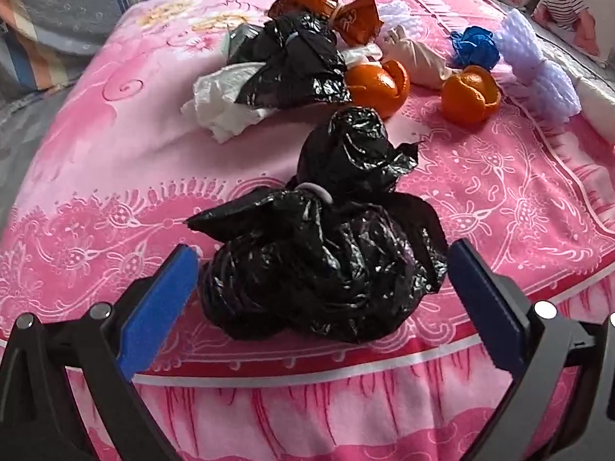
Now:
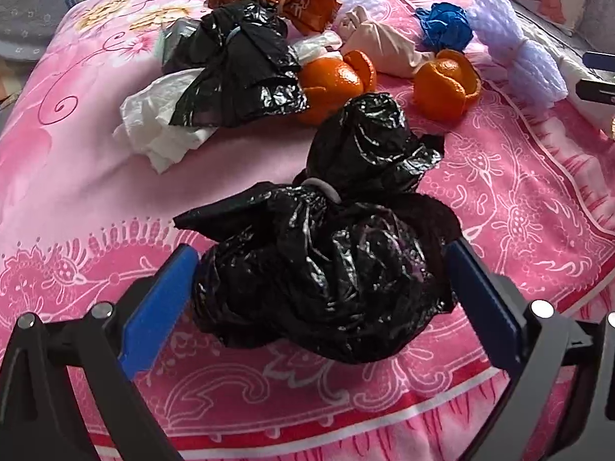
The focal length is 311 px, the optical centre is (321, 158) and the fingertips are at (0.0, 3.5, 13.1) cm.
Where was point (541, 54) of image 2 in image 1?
[557, 73]
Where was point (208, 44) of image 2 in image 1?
[269, 44]
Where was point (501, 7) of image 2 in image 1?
[523, 30]
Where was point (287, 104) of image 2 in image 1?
[334, 94]
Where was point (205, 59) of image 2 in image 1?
[267, 56]
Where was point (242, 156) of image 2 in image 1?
[291, 136]
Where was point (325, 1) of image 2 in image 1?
[369, 18]
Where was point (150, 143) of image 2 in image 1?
[214, 118]
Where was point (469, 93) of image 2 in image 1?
[489, 102]
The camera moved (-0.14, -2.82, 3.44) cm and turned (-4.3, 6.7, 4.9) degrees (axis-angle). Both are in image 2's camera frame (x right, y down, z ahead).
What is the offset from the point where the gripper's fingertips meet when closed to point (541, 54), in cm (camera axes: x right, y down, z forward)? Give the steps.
Same point in image 1: (557, 73)
Lens distortion: too large to triangulate
Depth ≈ 21.7 cm
Right of the camera ≈ 19.8 cm
Down from the camera ≈ -9.4 cm
Offset = (right, down, depth) - fingertips = (19.8, -9.4, 21.7) - (0.0, 3.5, 13.1) = (19.8, -12.9, 8.6) cm
Is that point where the fingertips would close? no
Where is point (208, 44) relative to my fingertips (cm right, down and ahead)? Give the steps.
Same point in image 1: (269, 44)
Lens distortion: too large to triangulate
Depth ≈ 18.7 cm
Right of the camera ≈ -7.6 cm
Down from the camera ≈ -7.6 cm
Offset = (right, down, depth) - fingertips = (-7.6, -7.6, 18.7) - (0.0, 3.5, 13.1) = (-7.6, -11.1, 5.6) cm
Is that point where the fingertips would close? no
